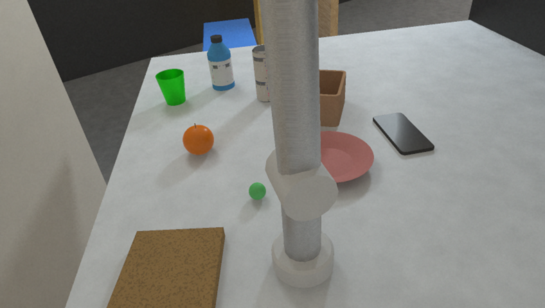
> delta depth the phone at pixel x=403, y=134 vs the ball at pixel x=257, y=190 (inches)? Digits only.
5.4
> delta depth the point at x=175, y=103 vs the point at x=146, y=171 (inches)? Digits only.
8.7
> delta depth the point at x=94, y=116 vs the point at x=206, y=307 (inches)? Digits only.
78.5
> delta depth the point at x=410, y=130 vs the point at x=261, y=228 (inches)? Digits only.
7.2
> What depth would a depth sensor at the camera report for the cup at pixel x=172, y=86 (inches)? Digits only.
36.7
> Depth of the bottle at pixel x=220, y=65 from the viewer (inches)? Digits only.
38.6
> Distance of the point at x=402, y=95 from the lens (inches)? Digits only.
36.5
